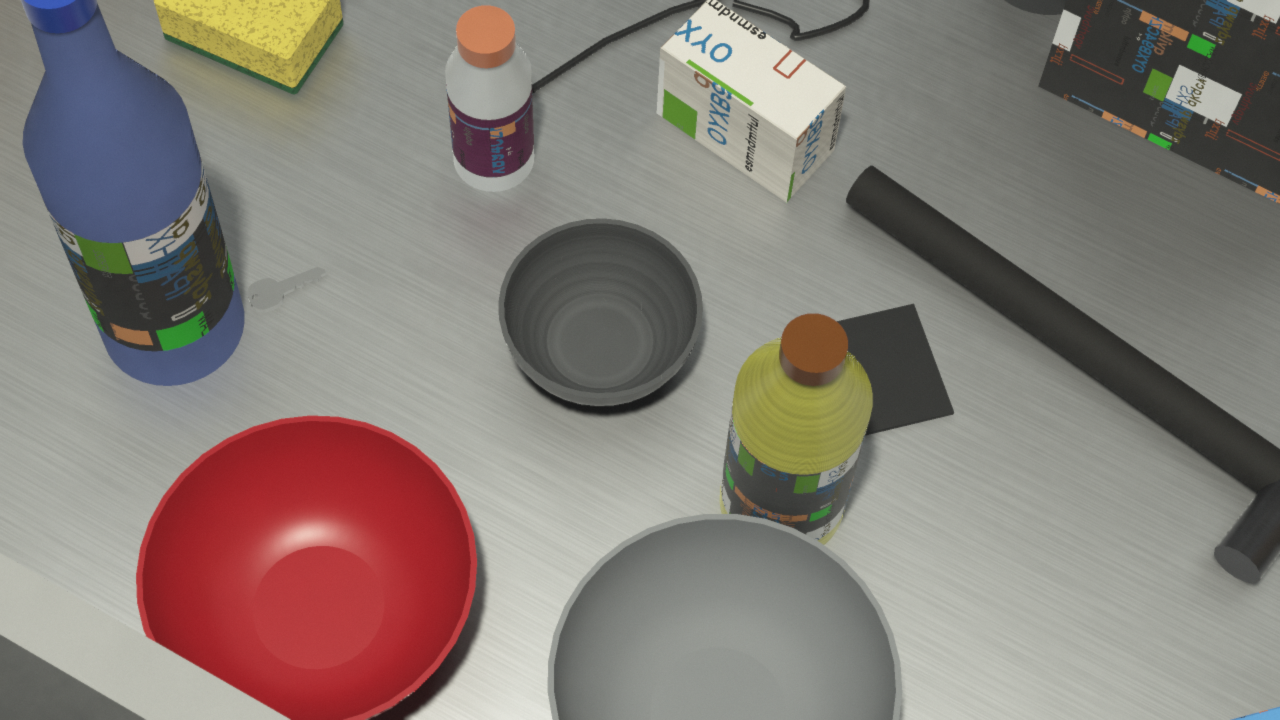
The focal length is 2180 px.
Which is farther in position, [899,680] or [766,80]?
[766,80]

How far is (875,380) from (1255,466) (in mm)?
200

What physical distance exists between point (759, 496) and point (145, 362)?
12.92 inches

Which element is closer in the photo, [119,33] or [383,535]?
[383,535]

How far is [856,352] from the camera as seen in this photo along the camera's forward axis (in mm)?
1166

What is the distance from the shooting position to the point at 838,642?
3.510ft

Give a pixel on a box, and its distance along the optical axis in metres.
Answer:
[749,98], 1.164 metres

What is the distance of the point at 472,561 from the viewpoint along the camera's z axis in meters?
1.049

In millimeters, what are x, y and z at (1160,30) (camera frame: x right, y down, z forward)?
(276, -175, 1156)

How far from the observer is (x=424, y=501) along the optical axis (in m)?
1.088

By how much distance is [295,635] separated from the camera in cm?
108.4

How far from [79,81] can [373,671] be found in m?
0.324

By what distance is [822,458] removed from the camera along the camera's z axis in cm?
100.6

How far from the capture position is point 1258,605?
1.109m

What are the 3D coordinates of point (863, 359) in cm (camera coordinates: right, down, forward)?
(11.9, 0.0, 116.4)

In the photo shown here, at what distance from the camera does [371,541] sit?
110.6 cm

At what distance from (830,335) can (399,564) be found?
0.878 ft

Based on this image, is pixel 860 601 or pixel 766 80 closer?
pixel 860 601

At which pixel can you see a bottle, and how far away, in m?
(490,101), 1.132 m
